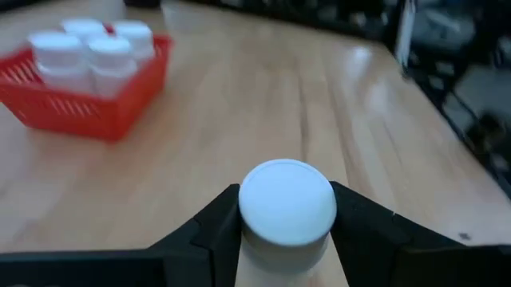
Input: Suppose a calibration error shifted a marker from the round cap located at (288, 206) to the white bottle located at (110, 50). In which direction is the shift, right or left? Answer in JSON.
Output: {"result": "left"}
Input: If the image were mirrored left-to-right, which side would the white bottle located at (110, 50) be on relative to the round cap located at (288, 206), left or right? Answer in JSON.
Output: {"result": "right"}
Input: Which of the white bottle located at (110, 50) or the round cap located at (288, 206) leaves more empty space between itself and the bottom of the image? Answer in JSON.
Output: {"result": "the white bottle"}
